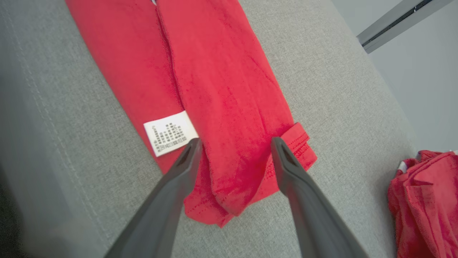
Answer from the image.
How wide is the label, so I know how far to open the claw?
3.1 centimetres
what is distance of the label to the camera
12.6 centimetres
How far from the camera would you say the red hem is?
13.7 centimetres
